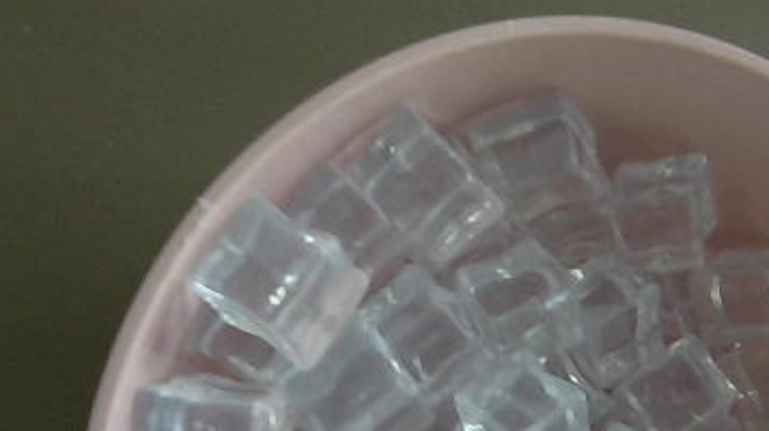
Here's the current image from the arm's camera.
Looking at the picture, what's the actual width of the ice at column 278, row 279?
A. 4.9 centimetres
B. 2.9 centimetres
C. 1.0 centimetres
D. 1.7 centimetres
B
